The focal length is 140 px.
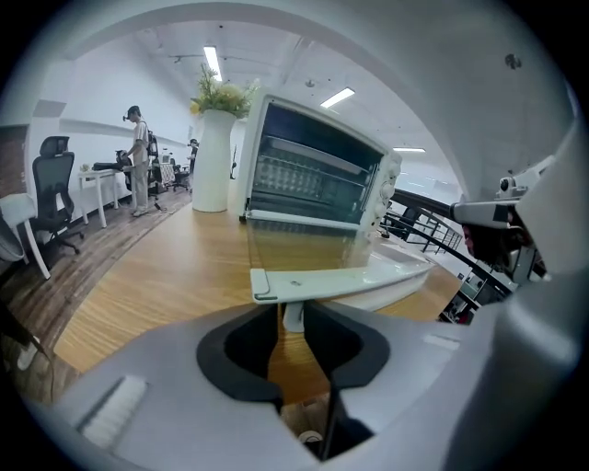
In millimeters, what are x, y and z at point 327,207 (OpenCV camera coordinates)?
(96, -70, 359)

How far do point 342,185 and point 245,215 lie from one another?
25.9 centimetres

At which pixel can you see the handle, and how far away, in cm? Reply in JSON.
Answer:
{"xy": [294, 318], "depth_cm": 10.9}

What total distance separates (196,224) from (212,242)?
0.245 ft

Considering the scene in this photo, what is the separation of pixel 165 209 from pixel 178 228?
2872 mm

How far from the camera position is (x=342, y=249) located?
24.4 cm

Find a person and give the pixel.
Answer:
(138,156)

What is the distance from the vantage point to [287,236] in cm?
24.9

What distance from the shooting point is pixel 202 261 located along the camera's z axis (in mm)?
155

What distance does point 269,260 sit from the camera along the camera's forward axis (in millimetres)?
171

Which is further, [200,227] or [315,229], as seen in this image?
[315,229]

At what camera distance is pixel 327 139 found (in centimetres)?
26.7

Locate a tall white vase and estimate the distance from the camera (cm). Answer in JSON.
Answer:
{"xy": [214, 156], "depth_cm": 26.1}

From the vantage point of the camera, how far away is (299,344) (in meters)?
0.103

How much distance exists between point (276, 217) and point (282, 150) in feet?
0.473

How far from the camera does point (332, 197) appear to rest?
35.2 centimetres

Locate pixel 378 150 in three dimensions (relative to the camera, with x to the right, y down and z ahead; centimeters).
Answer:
(22.8, -21.8, 29.5)

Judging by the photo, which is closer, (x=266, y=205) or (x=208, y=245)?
(x=208, y=245)

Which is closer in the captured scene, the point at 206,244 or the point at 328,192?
the point at 206,244

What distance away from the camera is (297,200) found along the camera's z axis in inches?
12.88
